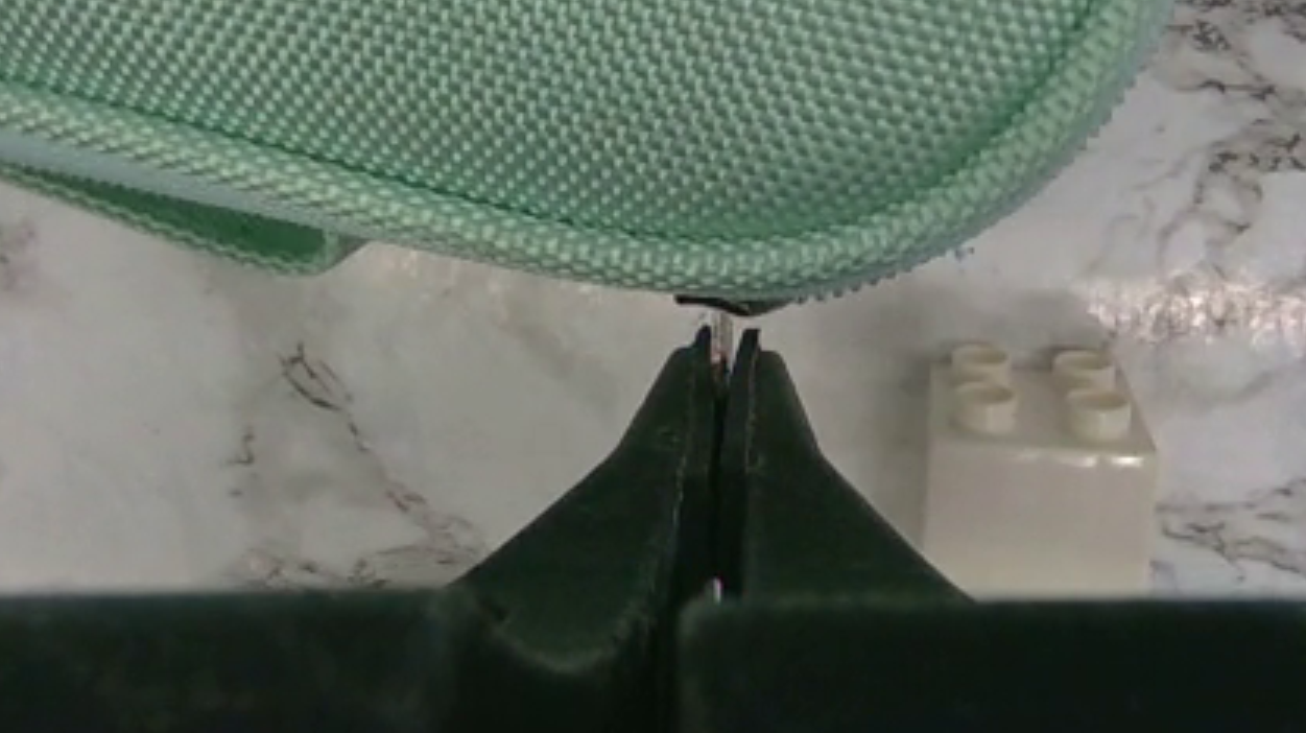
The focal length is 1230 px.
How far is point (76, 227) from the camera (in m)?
0.215
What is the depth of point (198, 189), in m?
0.101
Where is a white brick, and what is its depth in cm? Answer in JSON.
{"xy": [1041, 465], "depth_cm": 17.1}
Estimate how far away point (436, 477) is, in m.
0.218
